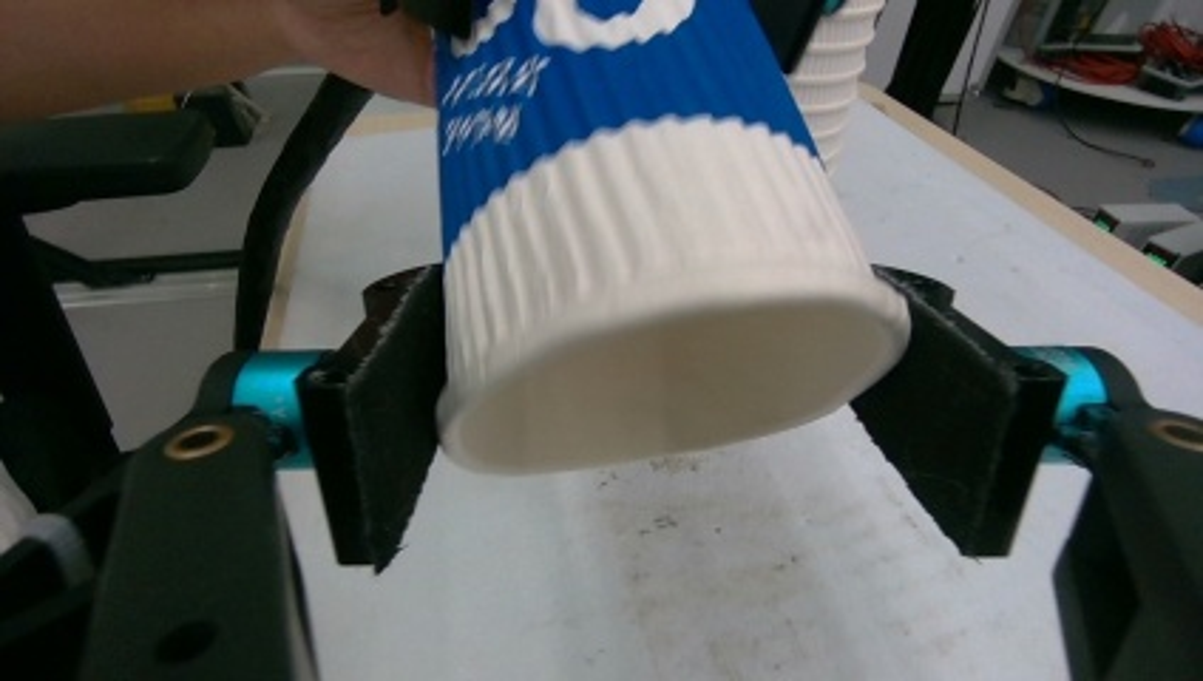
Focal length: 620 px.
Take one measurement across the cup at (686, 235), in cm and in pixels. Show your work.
Actual span ≈ 5.9 cm
Opposite edges: (445, 237), (853, 234)
Span in pixels = √((853 - 445)² + (237 - 234)²) = 408 px
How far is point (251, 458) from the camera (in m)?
0.067
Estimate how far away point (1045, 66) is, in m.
2.337
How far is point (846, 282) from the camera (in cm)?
7.9
